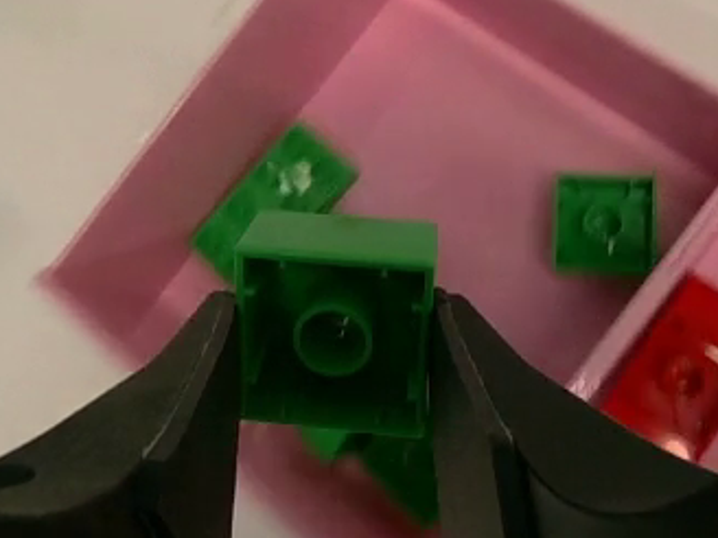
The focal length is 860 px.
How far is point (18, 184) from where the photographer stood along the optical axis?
36.6cm

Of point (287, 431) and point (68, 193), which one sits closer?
point (287, 431)

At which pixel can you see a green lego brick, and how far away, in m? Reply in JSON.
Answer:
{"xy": [338, 322], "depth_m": 0.149}

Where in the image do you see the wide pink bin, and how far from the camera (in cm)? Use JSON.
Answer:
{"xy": [469, 82], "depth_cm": 31.9}

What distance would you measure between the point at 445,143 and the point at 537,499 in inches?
10.18

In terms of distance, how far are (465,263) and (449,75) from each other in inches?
2.84

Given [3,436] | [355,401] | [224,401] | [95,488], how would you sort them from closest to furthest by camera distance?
[95,488] → [224,401] → [355,401] → [3,436]

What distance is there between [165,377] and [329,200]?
0.22 meters

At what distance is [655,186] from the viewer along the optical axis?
0.27m

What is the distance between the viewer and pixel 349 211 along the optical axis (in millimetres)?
323

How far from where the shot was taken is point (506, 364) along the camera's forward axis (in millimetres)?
108

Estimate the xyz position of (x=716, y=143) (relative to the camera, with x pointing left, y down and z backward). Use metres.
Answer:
(-0.109, -0.038, -0.259)

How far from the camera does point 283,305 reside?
0.15 meters

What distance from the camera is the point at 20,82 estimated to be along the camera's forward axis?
0.37 meters

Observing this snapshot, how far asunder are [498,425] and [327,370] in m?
0.06

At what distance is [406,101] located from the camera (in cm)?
32.4

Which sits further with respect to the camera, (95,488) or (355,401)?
(355,401)

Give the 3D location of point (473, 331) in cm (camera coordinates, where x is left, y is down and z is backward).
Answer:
(-1.6, 0.9, -12.2)

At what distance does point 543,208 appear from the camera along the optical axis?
0.30 meters
